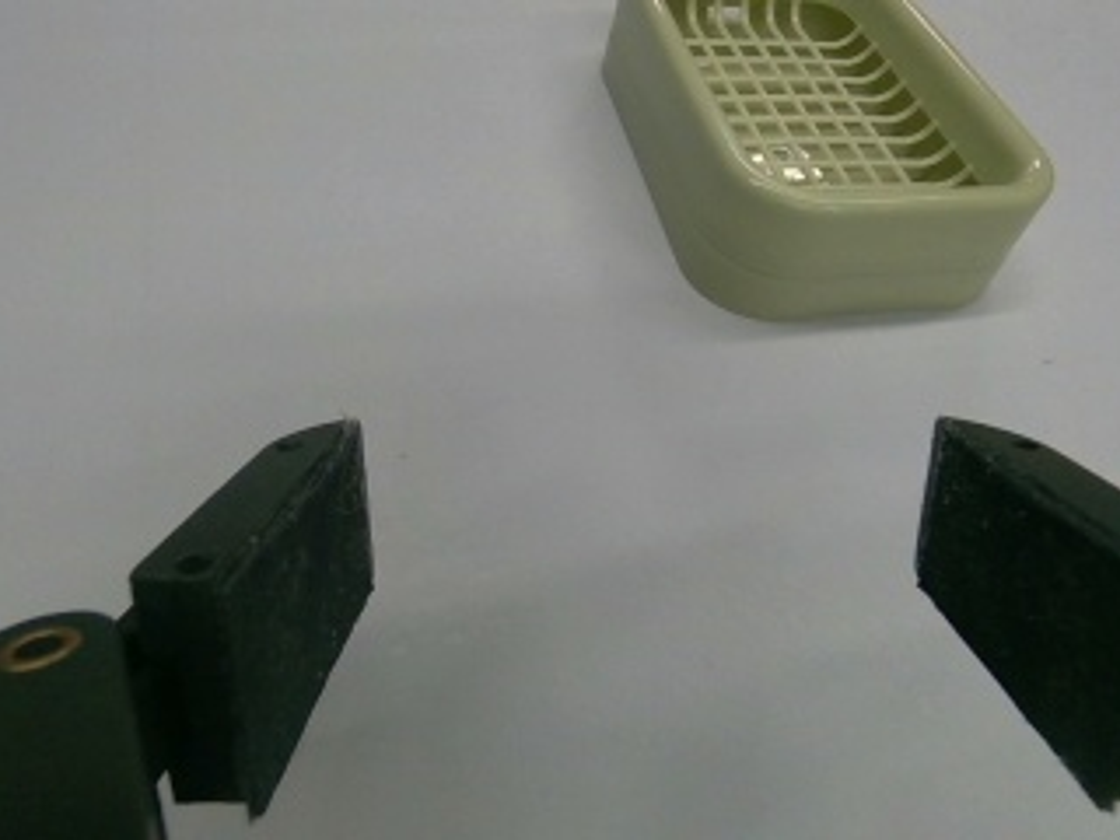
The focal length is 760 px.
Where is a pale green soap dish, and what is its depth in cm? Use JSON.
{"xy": [848, 169], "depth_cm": 19.4}
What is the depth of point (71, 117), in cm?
19.4
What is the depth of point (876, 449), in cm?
16.1
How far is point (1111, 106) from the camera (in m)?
0.260
